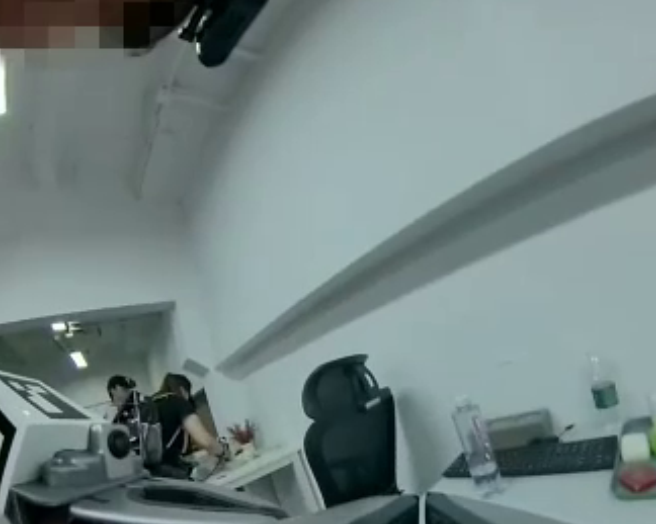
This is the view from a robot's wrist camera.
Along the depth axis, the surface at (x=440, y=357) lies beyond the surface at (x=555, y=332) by 30 cm.
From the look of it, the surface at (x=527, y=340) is 72 cm from the camera.
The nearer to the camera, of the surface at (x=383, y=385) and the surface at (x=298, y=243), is the surface at (x=383, y=385).
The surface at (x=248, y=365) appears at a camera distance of 225 cm.
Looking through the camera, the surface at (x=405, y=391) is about 108 cm away.
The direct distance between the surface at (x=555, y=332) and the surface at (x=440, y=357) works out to 41 cm.
